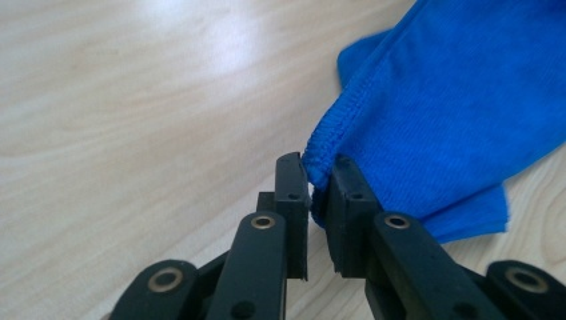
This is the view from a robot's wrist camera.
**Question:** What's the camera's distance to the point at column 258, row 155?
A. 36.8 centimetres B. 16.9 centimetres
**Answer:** B

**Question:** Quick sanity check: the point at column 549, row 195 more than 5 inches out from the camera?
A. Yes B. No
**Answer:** A

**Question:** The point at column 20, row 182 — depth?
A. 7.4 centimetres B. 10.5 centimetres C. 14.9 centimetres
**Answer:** C

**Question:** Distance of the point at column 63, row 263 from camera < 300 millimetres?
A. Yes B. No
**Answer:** A

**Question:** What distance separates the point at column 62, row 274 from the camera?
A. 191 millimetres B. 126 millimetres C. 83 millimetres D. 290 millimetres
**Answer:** B

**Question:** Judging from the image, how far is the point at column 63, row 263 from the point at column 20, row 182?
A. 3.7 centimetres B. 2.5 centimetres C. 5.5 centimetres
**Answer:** C

